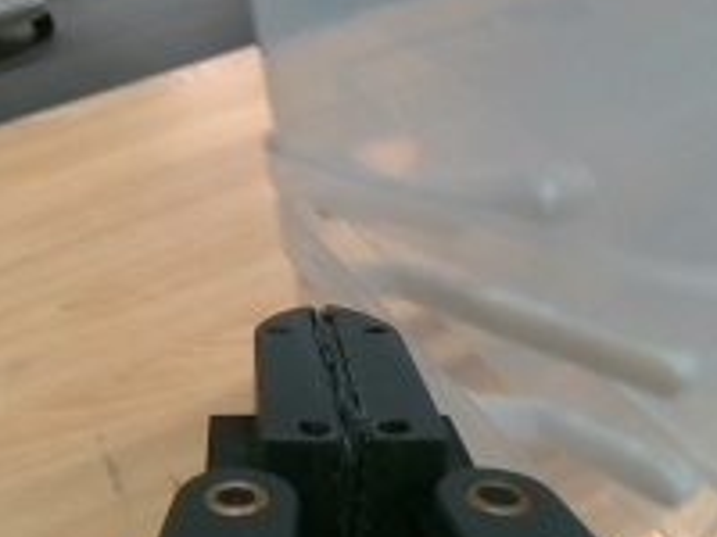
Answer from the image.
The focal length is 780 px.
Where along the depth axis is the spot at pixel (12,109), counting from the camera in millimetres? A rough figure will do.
1624 mm
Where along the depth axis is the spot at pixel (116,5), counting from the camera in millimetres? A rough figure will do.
1994 mm
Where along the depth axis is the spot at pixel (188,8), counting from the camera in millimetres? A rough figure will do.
1983 mm
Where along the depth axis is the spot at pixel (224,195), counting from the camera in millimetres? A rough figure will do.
424 mm
